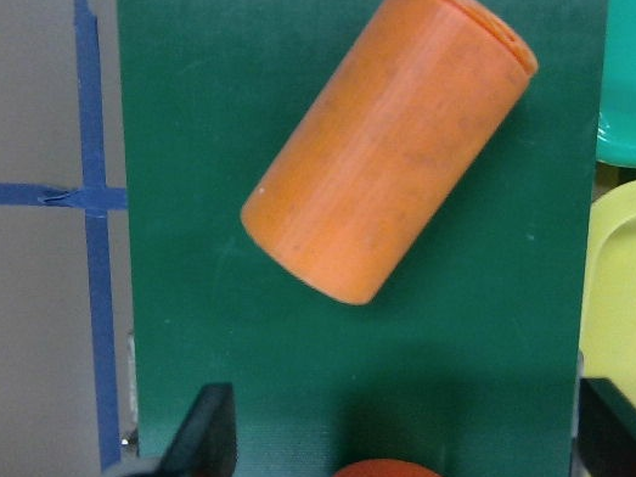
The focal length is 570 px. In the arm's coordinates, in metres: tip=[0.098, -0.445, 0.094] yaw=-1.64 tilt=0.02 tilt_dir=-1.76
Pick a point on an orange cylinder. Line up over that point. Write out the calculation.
Orange cylinder: at (435, 71)
Spot straight below the gripper: (395, 352)
Gap right in the picture ≈ 0.008 m
Gap up in the picture ≈ 0.088 m
Picture right, in the arm's axes = (cos(yaw), sin(yaw)) = (cos(-1.64), sin(-1.64)) = (-0.069, -0.998)
Picture up, in the arm's axes = (-sin(yaw), cos(yaw)) = (0.998, -0.069)
Move = gap right · picture right + gap up · picture up = 0.008 · (-0.069, -0.998) + 0.088 · (0.998, -0.069) = (0.087, -0.014) m
New position = tip + move = (0.098, -0.445) + (0.087, -0.014) = (0.185, -0.459) m
Length of the move = √(0.087² + (-0.014)²) = 0.088 m
Lined up before the move (within 0.02 m)? 0.088 ≥ 0.02, so no
